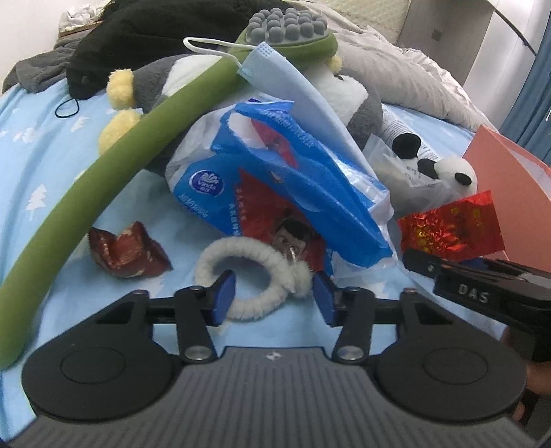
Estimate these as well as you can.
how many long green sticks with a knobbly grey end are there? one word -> one
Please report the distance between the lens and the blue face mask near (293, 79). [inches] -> 6.5 in
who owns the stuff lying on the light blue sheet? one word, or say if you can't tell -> unknown
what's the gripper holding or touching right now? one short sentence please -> it doesn't clearly have a grip on anything, but a fuzzy whitish loop is right by its black fingers.
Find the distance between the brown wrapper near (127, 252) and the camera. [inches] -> 5.8 in
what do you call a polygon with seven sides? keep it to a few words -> a heptagon
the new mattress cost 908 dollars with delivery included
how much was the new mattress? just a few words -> 908 dollars
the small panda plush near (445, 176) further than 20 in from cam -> no
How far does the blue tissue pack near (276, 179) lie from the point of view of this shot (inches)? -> 6.0 in
